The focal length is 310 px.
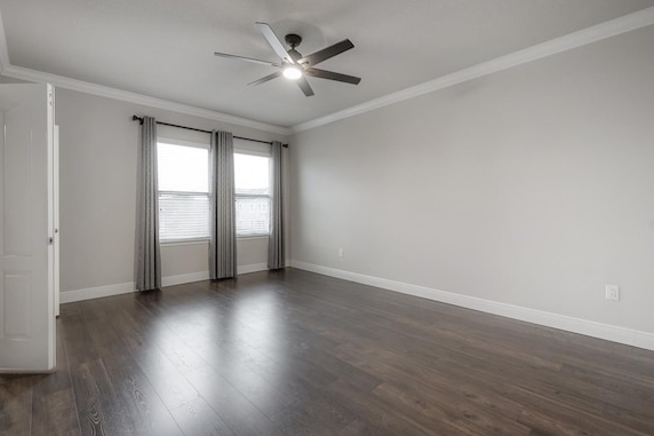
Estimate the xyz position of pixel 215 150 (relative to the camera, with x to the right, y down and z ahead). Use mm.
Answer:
(-1837, -1107, 5135)

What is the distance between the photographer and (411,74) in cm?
383

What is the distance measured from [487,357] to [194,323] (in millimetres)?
2782

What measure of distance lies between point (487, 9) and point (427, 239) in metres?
2.53

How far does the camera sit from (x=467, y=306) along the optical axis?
3.74m

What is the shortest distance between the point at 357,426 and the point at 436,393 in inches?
25.1

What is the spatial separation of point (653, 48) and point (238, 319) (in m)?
4.51

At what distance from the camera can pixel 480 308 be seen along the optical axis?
3628 mm

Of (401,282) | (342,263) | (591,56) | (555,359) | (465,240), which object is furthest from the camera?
(342,263)

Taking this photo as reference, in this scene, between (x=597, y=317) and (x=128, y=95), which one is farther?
(x=128, y=95)

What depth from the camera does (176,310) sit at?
3617mm

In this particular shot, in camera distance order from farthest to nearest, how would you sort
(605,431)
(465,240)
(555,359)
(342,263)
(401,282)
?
(342,263)
(401,282)
(465,240)
(555,359)
(605,431)

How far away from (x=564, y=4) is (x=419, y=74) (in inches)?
59.3

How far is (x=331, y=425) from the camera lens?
1.71 metres

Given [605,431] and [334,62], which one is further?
[334,62]

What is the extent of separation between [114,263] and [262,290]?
80.5 inches

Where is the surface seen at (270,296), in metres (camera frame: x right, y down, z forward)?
(-0.77, 1.07, 4.18)

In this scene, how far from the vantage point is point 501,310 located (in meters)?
3.47

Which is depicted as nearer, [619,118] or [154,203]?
[619,118]

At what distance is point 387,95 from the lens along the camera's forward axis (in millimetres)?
4509

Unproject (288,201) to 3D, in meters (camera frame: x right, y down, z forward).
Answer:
(-0.79, -0.32, 6.39)

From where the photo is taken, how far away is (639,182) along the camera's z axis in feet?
8.87

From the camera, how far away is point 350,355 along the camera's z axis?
8.32 ft
